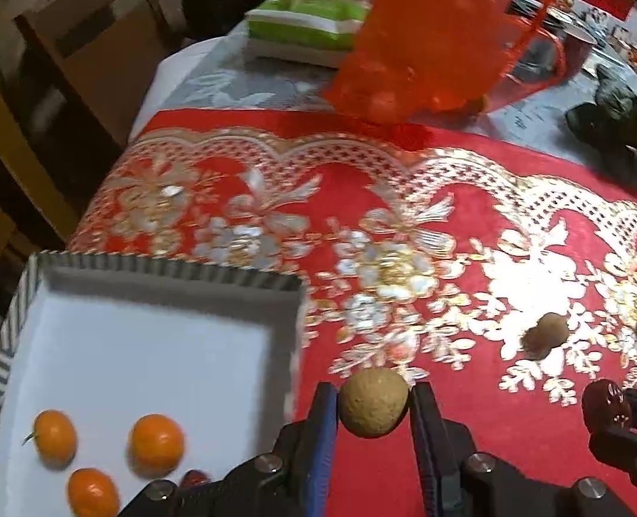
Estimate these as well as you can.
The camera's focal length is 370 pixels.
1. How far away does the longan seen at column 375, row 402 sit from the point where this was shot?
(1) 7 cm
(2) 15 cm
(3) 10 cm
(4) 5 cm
(3) 10 cm
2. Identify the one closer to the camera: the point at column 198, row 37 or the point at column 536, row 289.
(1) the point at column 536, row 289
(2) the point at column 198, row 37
(1) the point at column 536, row 289
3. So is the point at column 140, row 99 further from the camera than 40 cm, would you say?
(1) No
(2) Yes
(2) Yes
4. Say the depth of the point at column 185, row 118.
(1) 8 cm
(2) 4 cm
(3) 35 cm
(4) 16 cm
(3) 35 cm
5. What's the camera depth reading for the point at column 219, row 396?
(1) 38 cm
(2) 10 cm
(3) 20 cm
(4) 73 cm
(3) 20 cm
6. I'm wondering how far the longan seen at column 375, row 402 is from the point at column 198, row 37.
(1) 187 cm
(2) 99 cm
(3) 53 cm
(2) 99 cm
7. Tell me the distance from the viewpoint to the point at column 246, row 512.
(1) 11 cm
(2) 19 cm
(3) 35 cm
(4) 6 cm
(4) 6 cm
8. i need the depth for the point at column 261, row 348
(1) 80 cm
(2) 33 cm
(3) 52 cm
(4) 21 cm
(4) 21 cm
